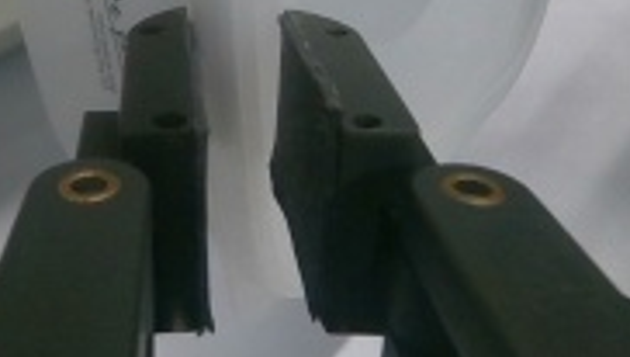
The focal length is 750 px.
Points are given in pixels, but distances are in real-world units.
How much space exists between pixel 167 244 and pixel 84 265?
0.020m

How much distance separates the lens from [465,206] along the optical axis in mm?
77

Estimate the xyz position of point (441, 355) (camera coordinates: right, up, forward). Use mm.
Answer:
(11, -16, 76)

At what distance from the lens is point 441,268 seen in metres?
0.071

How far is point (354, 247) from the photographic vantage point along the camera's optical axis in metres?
0.087

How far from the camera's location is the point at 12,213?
0.182 meters

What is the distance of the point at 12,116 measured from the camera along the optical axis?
7.71 inches

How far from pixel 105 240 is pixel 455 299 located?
30 mm

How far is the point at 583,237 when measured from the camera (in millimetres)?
253

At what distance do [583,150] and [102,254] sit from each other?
237 mm

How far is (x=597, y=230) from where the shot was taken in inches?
10.12

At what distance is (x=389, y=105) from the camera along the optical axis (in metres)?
0.088

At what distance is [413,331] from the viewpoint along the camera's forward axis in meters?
0.081

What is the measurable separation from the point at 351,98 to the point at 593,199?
19.5cm

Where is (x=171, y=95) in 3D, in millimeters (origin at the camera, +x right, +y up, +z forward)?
(-17, 10, 86)

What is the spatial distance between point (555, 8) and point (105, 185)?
0.275 meters

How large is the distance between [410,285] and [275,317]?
120mm

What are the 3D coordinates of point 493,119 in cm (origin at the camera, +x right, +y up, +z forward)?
(5.8, 2.1, 26.6)
